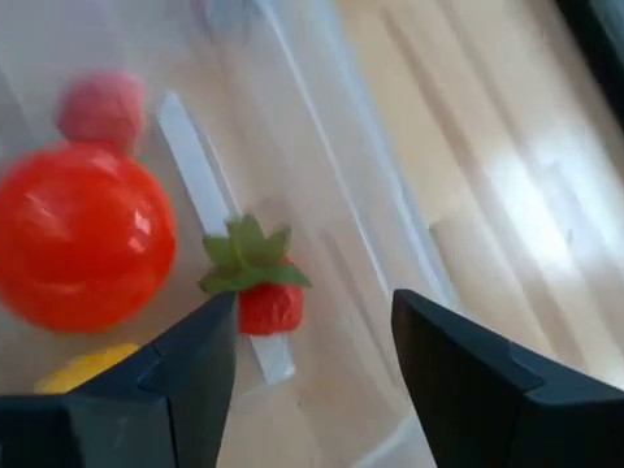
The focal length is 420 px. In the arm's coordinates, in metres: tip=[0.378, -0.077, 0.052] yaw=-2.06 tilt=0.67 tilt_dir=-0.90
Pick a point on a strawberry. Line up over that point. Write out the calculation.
Strawberry: pixel (254, 272)
Spot straight below the gripper: (276, 315)
Offset right in the picture: about -0.008 m
Offset up in the picture: about 0.015 m
Picture right, in the arm's axes = (cos(yaw), sin(yaw)) = (cos(-2.06), sin(-2.06)) = (-0.470, -0.883)
Picture up, in the arm's axes = (-sin(yaw), cos(yaw)) = (0.883, -0.470)
Move = offset right * picture right + offset up * picture up = -0.008 * (-0.470, -0.883) + 0.015 * (0.883, -0.470) = (0.017, 0.000) m
New position = tip + move = (0.378, -0.077) + (0.017, 0.000) = (0.395, -0.077) m
Length of the move = sqrt(0.017^2 + 0.000^2) = 0.017 m
Lined up before moving (within 0.02 m)? 0.017 < 0.02, so yes
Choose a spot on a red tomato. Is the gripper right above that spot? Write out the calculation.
Red tomato: pixel (74, 228)
Spot straight below the gripper: (276, 315)
Offset right in the picture: about -0.063 m
Offset up in the picture: about 0.020 m
Picture right, in the arm's axes = (cos(yaw), sin(yaw)) = (cos(-2.06), sin(-2.06)) = (-0.470, -0.883)
Picture up, in the arm's axes = (-sin(yaw), cos(yaw)) = (0.883, -0.470)
Move = offset right * picture right + offset up * picture up = -0.063 * (-0.470, -0.883) + 0.020 * (0.883, -0.470) = (0.047, 0.046) m
New position = tip + move = (0.378, -0.077) + (0.047, 0.046) = (0.425, -0.031) m
Length of the move = sqrt(0.047^2 + 0.046^2) = 0.066 m
Lined up (within 0.02 m)? 0.066 >= 0.02, so no
